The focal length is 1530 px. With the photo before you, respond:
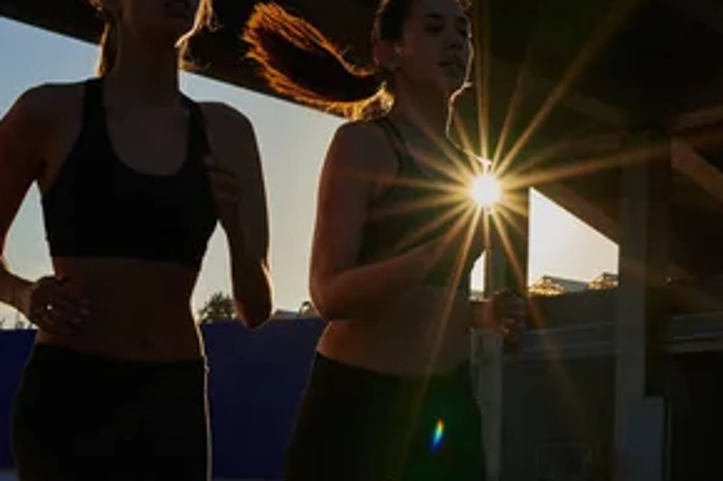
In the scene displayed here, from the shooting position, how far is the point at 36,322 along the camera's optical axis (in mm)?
2996

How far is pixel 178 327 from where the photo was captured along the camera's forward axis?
3220 millimetres

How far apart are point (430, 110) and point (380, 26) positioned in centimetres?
25

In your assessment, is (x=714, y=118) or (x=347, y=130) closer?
(x=347, y=130)

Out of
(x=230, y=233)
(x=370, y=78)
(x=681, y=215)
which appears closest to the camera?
(x=230, y=233)

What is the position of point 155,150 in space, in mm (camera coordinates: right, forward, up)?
(-436, 3298, 190)

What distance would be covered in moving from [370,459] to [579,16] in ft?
81.6

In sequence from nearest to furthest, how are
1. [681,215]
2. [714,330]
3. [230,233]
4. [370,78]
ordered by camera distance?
[230,233] < [370,78] < [714,330] < [681,215]

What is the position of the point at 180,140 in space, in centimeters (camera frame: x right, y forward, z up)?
(-39, 334, 21)

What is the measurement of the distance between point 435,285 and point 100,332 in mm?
800

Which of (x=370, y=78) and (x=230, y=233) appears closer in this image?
(x=230, y=233)

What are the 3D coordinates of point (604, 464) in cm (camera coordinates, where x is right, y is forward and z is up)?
(561, 3488, -518)

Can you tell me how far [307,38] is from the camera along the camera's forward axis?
12.8 feet

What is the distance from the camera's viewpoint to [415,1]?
12.1 ft

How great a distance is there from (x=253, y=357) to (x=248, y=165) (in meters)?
42.6

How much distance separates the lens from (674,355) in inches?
1297

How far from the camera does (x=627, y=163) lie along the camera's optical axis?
33829 mm

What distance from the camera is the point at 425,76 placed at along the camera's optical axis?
368 cm

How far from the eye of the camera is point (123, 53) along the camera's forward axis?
11.2 ft

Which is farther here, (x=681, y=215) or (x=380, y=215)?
(x=681, y=215)

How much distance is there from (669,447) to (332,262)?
2974 centimetres

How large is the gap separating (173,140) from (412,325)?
67 centimetres

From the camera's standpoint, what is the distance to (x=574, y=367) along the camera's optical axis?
118 ft
